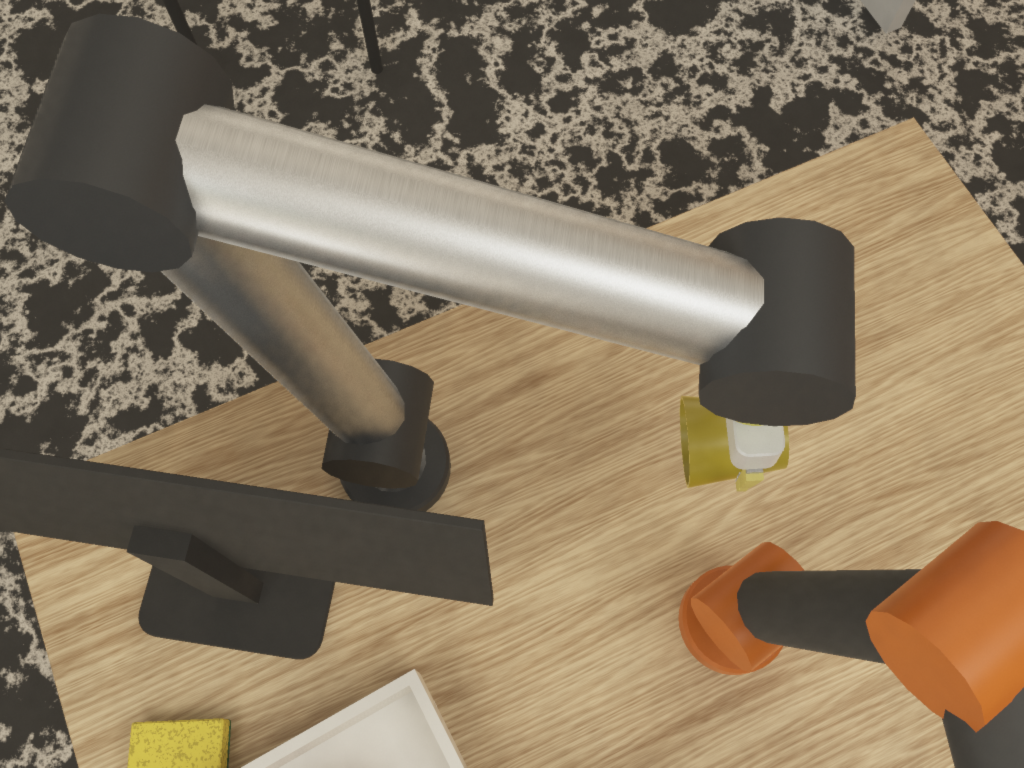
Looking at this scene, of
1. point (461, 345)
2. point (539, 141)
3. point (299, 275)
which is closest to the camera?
point (299, 275)

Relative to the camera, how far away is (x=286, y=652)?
1095mm

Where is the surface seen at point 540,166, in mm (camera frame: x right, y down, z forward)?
(63, -483, 2103)

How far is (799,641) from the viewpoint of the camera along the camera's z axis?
0.832 m

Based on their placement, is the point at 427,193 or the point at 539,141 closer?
the point at 427,193

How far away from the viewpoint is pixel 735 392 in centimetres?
64.1

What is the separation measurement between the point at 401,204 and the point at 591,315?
14.0cm

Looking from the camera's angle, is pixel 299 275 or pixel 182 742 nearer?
pixel 299 275

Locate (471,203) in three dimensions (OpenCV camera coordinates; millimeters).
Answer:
(-25, -111, 584)

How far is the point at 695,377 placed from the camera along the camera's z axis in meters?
1.230

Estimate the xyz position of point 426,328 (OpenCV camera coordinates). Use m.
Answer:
(-0.113, -0.074, 1.255)

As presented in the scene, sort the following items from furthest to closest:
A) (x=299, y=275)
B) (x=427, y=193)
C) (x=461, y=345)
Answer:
(x=461, y=345) → (x=299, y=275) → (x=427, y=193)

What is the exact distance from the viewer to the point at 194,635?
1102 millimetres

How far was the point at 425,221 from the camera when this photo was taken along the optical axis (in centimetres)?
57.4

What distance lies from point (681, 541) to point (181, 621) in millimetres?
601

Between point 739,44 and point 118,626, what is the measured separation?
1845 mm

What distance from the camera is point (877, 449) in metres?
1.194

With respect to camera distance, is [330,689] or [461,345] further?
[461,345]

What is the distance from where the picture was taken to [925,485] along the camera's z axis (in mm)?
1177

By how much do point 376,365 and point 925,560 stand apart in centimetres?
71.0

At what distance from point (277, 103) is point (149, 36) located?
5.605 ft

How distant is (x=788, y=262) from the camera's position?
627 mm

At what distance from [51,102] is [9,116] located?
189.7 centimetres
